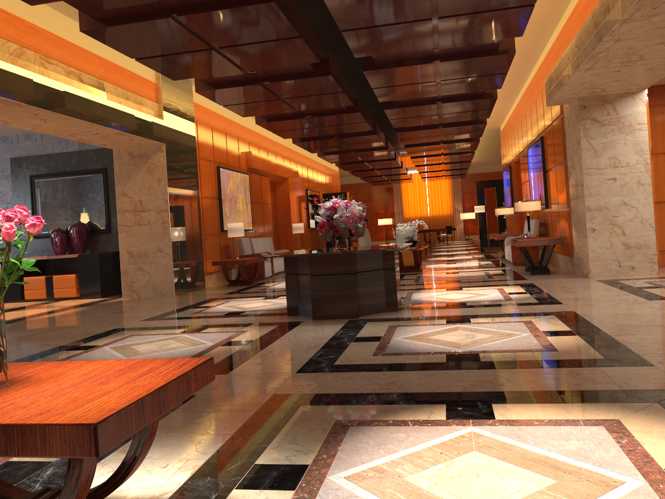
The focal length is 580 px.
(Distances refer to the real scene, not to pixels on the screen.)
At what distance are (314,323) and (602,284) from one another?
13.9ft

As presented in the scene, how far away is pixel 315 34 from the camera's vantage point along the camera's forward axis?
9.32 m

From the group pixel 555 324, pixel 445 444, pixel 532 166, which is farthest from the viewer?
pixel 532 166

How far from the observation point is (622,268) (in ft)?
28.1

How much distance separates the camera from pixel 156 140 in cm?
1000

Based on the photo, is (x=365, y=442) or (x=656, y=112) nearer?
(x=365, y=442)

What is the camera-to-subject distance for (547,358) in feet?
12.9

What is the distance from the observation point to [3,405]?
1626mm

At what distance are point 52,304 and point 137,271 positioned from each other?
162 centimetres

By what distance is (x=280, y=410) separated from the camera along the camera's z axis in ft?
10.4

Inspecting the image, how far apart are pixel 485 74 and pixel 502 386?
6.81m

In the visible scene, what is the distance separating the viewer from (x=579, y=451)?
234cm

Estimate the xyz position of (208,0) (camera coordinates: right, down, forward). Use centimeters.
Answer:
(-125, -228, 582)

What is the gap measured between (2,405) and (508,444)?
76.0 inches

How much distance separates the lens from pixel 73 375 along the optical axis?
1952 mm

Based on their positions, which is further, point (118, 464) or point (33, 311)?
point (33, 311)

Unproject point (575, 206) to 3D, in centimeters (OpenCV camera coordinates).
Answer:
(394, -32, 934)

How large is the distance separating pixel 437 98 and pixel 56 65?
6.62 m

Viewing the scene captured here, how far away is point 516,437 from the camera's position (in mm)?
2537

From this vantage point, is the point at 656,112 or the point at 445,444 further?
the point at 656,112

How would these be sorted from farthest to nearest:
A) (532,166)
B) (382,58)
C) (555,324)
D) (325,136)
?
(325,136) > (532,166) > (382,58) > (555,324)

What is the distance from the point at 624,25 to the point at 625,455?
4.59 meters

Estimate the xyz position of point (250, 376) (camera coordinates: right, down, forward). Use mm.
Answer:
(-564, 1037, 3981)
